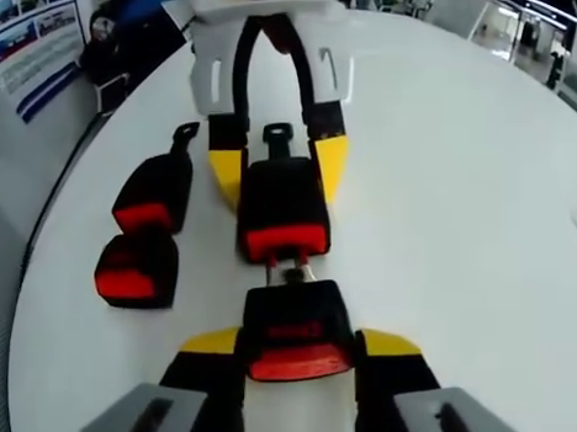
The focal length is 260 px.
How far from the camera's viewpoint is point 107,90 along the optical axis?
1.314 meters

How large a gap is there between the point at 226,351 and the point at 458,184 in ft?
0.708

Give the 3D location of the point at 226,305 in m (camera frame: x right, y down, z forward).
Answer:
(-0.036, 0.052, 0.142)

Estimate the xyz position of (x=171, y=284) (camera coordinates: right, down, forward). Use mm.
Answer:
(-70, 41, 141)

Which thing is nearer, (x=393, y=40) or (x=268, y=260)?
(x=268, y=260)

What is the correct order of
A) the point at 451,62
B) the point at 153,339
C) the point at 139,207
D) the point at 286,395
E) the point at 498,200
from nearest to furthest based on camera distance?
the point at 286,395, the point at 153,339, the point at 139,207, the point at 498,200, the point at 451,62

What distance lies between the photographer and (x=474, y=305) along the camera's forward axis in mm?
125

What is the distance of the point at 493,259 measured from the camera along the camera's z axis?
14.3cm

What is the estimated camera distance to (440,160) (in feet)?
0.694

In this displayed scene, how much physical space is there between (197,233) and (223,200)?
0.111 feet

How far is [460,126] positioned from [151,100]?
450mm

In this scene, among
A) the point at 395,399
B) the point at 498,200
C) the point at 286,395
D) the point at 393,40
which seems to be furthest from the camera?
the point at 393,40

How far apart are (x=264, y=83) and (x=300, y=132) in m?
0.150

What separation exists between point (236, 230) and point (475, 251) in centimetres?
17.0

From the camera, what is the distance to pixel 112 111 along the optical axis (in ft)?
4.797

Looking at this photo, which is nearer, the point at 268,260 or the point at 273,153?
the point at 268,260

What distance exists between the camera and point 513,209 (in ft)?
0.554

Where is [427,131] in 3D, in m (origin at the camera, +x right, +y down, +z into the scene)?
(0.150, -0.093, 0.243)

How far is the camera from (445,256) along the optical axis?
15.0 centimetres

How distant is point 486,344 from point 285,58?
49.6cm

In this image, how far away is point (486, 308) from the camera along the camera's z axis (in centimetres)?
12.3

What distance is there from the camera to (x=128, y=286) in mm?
124

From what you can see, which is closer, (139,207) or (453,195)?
(139,207)
